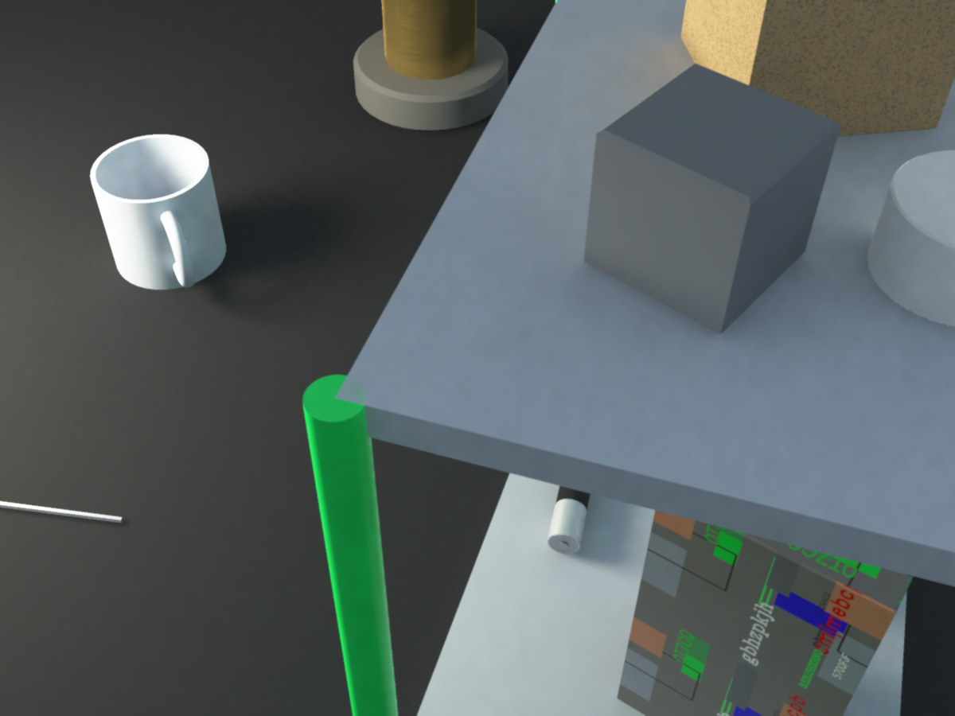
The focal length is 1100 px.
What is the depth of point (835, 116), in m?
0.407
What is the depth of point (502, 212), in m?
0.381
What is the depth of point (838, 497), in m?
0.295
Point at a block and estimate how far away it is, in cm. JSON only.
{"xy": [707, 193], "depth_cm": 31.0}
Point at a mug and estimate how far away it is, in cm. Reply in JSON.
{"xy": [161, 219], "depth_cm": 74.2}
